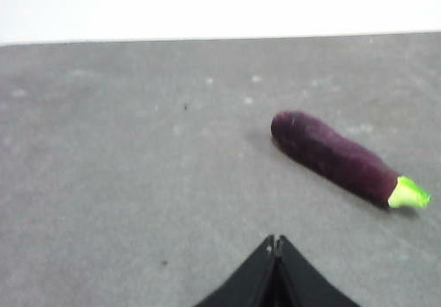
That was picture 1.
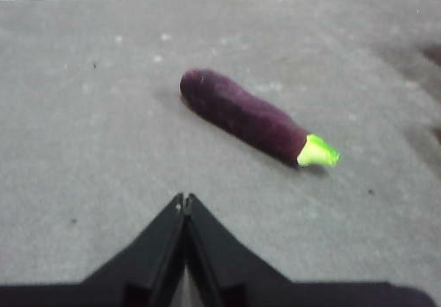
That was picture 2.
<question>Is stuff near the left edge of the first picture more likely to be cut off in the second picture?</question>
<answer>yes</answer>
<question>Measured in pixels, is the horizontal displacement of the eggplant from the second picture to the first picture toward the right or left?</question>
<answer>right</answer>
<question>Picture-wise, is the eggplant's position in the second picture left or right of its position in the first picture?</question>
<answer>left</answer>
